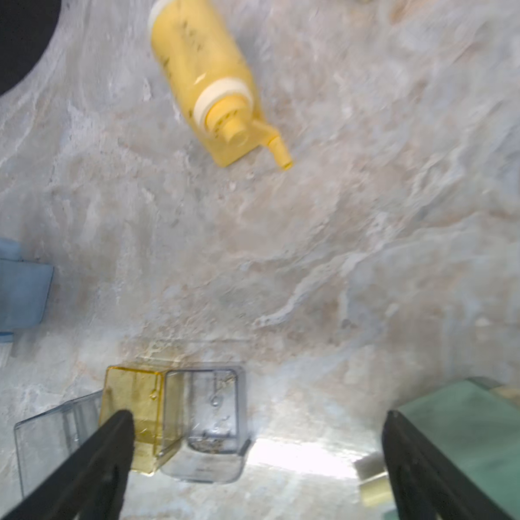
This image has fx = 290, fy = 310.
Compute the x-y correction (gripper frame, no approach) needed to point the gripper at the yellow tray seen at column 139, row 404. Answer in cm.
8.5cm left, 8.2cm down

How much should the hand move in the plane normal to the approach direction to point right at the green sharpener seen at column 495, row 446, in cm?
9.1cm right, 2.4cm down

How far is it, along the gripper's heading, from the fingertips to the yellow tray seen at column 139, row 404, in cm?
7.3cm

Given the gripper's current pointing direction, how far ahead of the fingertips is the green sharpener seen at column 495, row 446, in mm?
10mm

